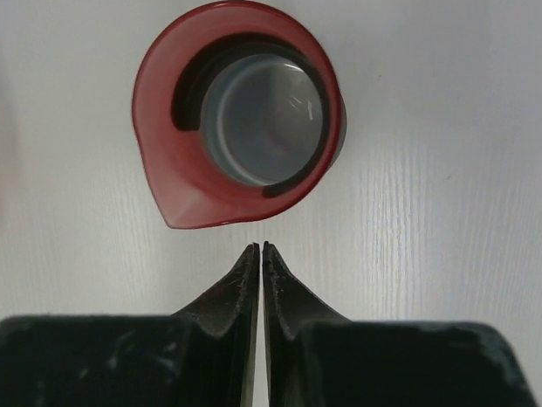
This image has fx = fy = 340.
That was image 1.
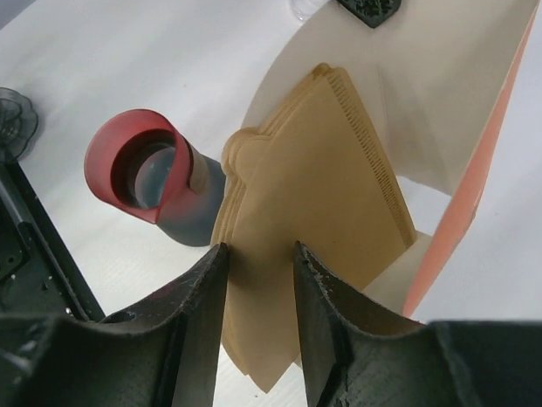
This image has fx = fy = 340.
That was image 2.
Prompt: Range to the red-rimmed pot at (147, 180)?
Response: about 0.285 m

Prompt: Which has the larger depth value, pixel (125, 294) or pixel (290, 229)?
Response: pixel (125, 294)

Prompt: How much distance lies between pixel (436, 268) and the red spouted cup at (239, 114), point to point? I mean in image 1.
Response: about 0.178 m

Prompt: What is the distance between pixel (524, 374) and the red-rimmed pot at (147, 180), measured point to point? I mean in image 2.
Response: about 0.285 m

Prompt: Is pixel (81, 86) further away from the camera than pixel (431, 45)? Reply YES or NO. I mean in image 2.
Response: YES

